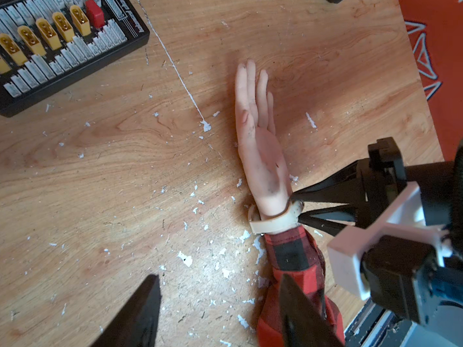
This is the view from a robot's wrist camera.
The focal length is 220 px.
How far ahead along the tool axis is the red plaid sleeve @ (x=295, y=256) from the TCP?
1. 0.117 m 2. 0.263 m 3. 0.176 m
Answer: 1
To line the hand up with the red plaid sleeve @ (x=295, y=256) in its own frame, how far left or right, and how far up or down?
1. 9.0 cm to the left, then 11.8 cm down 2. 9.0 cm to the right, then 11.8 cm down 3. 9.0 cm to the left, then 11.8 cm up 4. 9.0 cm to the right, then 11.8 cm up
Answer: 2
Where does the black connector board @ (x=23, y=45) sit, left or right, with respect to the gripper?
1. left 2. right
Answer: 1
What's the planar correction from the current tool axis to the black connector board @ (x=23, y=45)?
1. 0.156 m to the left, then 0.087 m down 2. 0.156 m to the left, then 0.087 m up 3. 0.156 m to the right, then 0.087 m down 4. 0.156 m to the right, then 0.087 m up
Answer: 2
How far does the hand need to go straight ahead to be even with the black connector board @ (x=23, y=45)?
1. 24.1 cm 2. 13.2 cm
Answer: 2
